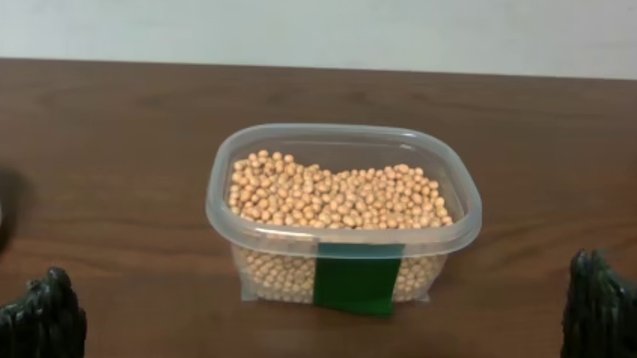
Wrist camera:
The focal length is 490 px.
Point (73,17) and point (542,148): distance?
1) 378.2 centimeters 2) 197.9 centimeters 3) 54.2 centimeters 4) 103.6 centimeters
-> 3
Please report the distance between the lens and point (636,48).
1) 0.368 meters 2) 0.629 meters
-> 2
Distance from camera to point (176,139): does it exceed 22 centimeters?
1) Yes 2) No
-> 1
